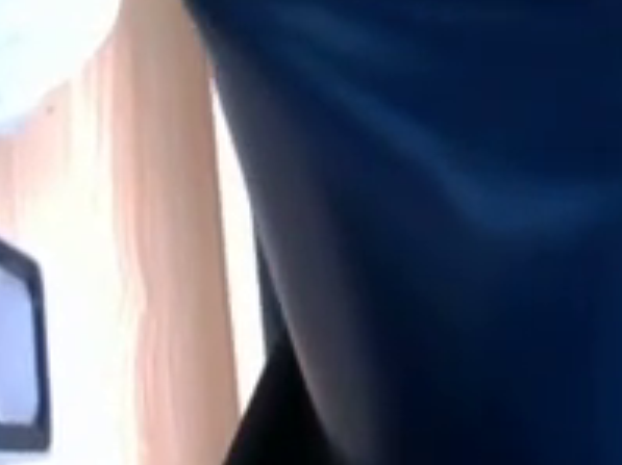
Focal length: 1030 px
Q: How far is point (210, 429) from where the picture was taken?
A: 73.9 centimetres.
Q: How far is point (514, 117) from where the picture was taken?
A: 5.0 centimetres.
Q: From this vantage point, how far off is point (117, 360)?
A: 74.5 centimetres.
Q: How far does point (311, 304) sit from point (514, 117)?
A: 1.7 centimetres.
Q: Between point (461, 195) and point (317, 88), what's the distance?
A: 0.9 centimetres.
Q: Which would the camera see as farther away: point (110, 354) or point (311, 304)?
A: Point (110, 354).
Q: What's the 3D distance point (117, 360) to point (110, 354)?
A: 0.6 centimetres.
